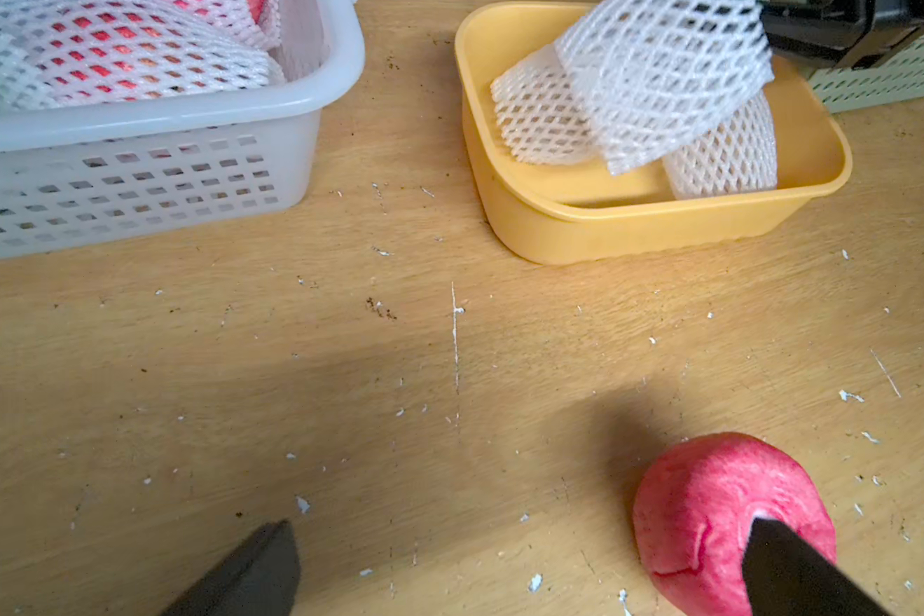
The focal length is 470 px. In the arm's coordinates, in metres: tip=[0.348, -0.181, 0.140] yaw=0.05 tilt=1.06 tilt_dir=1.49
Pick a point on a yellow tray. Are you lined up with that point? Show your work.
Yellow tray: at (567, 214)
Where the gripper would land if lowered vertically: (444, 578)
Gap right in the image ≈ 0.043 m
Gap up in the image ≈ 0.141 m
Image right, in the arm's axes = (cos(yaw), sin(yaw)) = (cos(0.05), sin(0.05)) = (0.999, 0.050)
Image up, in the arm's axes = (-sin(yaw), cos(yaw)) = (-0.050, 0.999)
Move = gap right × image right + gap up × image up = 0.043 × (0.999, 0.050) + 0.141 × (-0.050, 0.999) = (0.036, 0.143) m
New position = tip + move = (0.348, -0.181) + (0.036, 0.143) = (0.384, -0.038) m
Length of the move = √(0.036² + 0.143²) = 0.147 m
Lined up (within 0.02 m)? 0.147 ≥ 0.02, so no
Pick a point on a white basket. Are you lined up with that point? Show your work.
White basket: at (128, 164)
Where the gripper would land if lowered vertically: (444, 578)
Gap right in the image ≈ -0.142 m
Gap up in the image ≈ 0.127 m
Image right, in the arm's axes = (cos(yaw), sin(yaw)) = (cos(0.05), sin(0.05)) = (0.999, 0.050)
Image up, in the arm's axes = (-sin(yaw), cos(yaw)) = (-0.050, 0.999)
Move = gap right × image right + gap up × image up = -0.142 × (0.999, 0.050) + 0.127 × (-0.050, 0.999) = (-0.148, 0.120) m
New position = tip + move = (0.348, -0.181) + (-0.148, 0.120) = (0.200, -0.061) m
Length of the move = √((-0.148)² + 0.120²) = 0.191 m
Lined up (within 0.02 m)? 0.191 ≥ 0.02, so no
